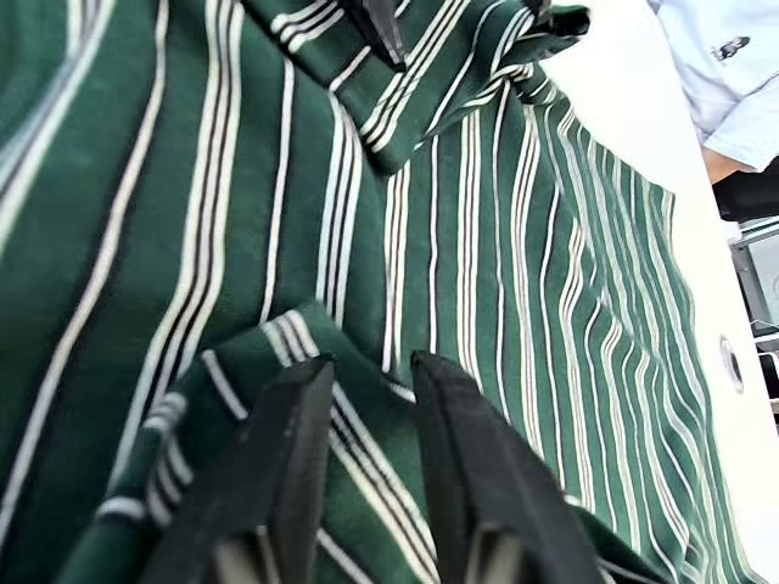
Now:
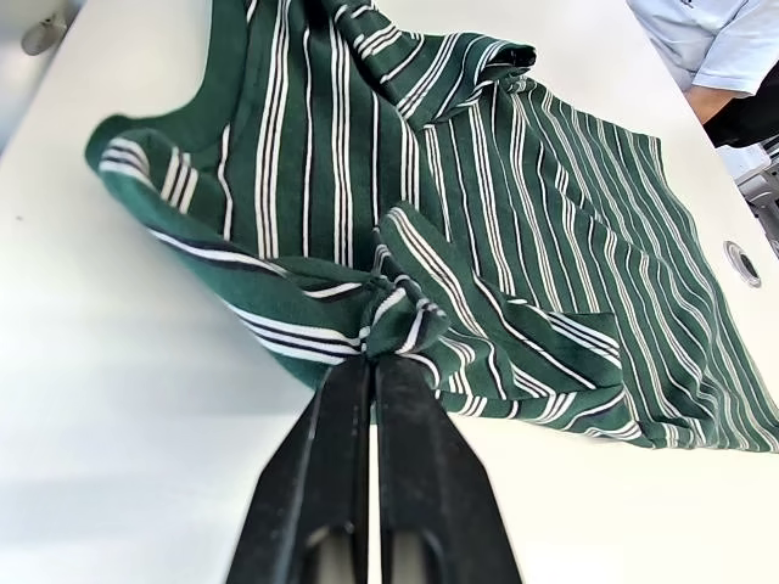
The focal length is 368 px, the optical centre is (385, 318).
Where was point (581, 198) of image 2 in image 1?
[593, 270]
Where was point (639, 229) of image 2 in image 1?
[640, 313]
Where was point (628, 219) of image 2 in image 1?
[631, 298]
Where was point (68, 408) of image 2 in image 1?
out of view
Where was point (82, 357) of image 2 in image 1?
out of view
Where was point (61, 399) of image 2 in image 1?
out of view
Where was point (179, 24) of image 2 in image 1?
out of view
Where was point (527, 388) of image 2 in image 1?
out of view
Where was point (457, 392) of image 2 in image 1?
out of view
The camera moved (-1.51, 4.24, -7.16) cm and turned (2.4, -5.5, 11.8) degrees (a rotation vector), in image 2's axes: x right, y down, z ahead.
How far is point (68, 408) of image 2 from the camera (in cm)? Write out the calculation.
Same point in image 1: out of view, so can't triangulate
Depth ≈ 11.0 cm
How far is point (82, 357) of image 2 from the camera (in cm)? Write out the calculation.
Same point in image 1: out of view, so can't triangulate
Depth ≈ 11.6 cm
